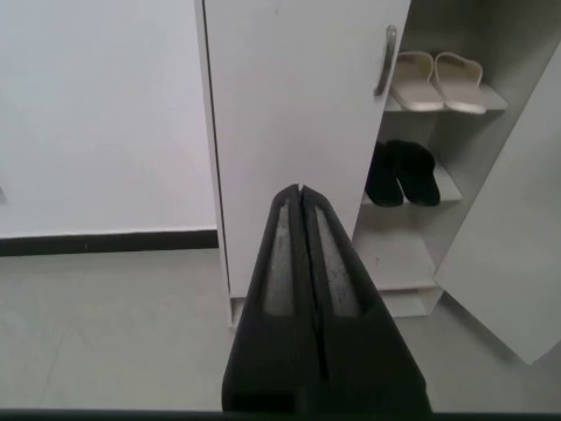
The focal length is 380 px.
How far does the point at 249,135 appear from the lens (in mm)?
502

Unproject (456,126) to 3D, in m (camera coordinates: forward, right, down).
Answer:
(0.751, 0.339, -0.161)

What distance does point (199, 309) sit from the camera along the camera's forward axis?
89.8 cm

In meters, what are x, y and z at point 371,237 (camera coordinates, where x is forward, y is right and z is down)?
(0.906, 0.211, 0.064)

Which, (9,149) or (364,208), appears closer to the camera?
(9,149)

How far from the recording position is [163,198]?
896 millimetres

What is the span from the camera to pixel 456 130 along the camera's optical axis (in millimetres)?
752

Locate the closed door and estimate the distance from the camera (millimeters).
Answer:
(293,105), 483 millimeters

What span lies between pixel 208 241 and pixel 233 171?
493 millimetres

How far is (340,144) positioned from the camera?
53.8 centimetres

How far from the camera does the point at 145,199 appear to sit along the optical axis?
89.3 cm

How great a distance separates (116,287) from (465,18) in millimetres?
934

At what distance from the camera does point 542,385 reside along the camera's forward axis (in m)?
0.827

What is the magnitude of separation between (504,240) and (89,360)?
0.843 m

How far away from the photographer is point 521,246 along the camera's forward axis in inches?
24.52

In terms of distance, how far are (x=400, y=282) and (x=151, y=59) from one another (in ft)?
2.172

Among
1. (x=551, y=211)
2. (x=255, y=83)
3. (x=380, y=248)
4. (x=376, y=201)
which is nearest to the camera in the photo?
(x=255, y=83)

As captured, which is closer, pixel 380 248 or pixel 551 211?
pixel 551 211
